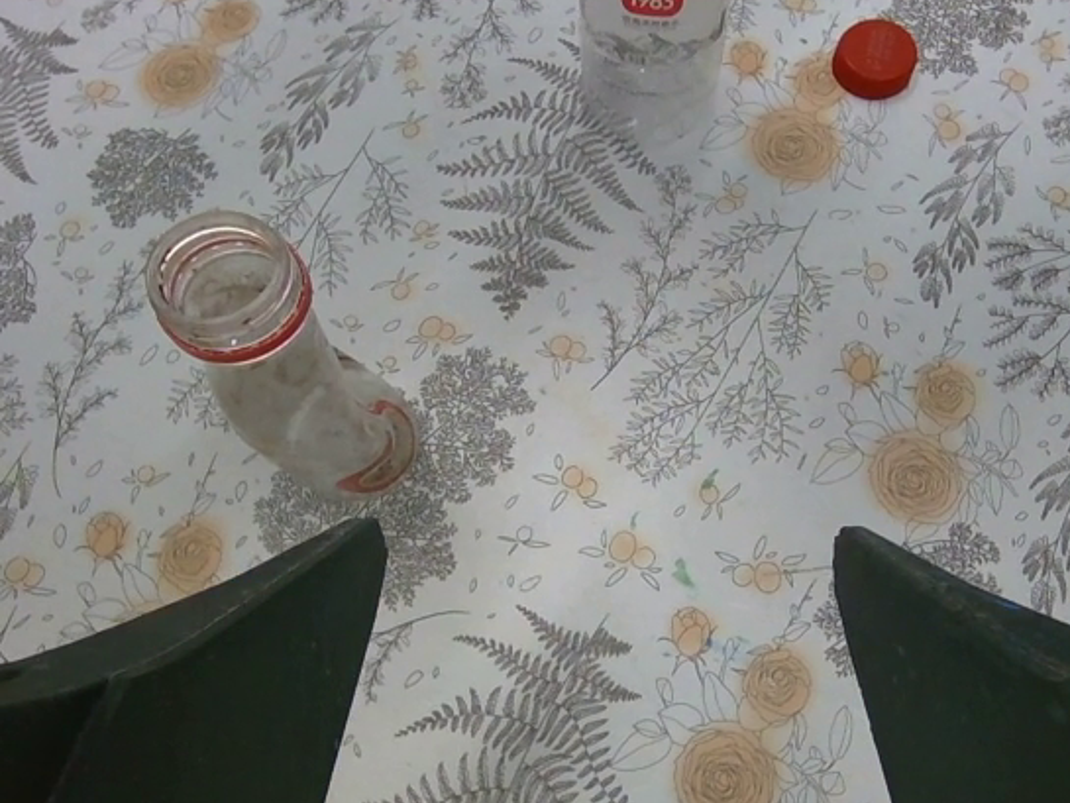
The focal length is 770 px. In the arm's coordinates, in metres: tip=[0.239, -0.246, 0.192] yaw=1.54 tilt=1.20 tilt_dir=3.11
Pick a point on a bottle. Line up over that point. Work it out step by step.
Bottle: at (228, 285)
Going straight down, the gripper lands at: (608, 627)
Gap right in the image ≈ -0.101 m
Gap up in the image ≈ 0.076 m
Image right, in the arm's axes = (cos(yaw), sin(yaw)) = (cos(1.54), sin(1.54)) = (0.031, 1.000)
Image up, in the arm's axes = (-sin(yaw), cos(yaw)) = (-1.000, 0.031)
Move = gap right × image right + gap up × image up = -0.101 × (0.031, 1.000) + 0.076 × (-1.000, 0.031) = (-0.079, -0.099) m
Goal = tip + move = (0.239, -0.246) + (-0.079, -0.099) = (0.160, -0.345) m
Distance to move = √((-0.079)² + (-0.099)²) = 0.127 m
Lined up to begin with (within 0.02 m)? 0.127 ≥ 0.02, so no
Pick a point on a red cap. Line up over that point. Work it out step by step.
Red cap: at (874, 59)
Going straight down, the gripper lands at: (608, 627)
Gap right in the image ≈ 0.129 m
Gap up in the image ≈ 0.269 m
Image right, in the arm's axes = (cos(yaw), sin(yaw)) = (cos(1.54), sin(1.54)) = (0.031, 1.000)
Image up, in the arm's axes = (-sin(yaw), cos(yaw)) = (-1.000, 0.031)
Move = gap right × image right + gap up × image up = 0.129 × (0.031, 1.000) + 0.269 × (-1.000, 0.031) = (-0.265, 0.137) m
Goal = tip + move = (0.239, -0.246) + (-0.265, 0.137) = (-0.026, -0.109) m
Distance to move = √((-0.265)² + 0.137²) = 0.298 m
Lined up to begin with (within 0.02 m)? 0.298 ≥ 0.02, so no
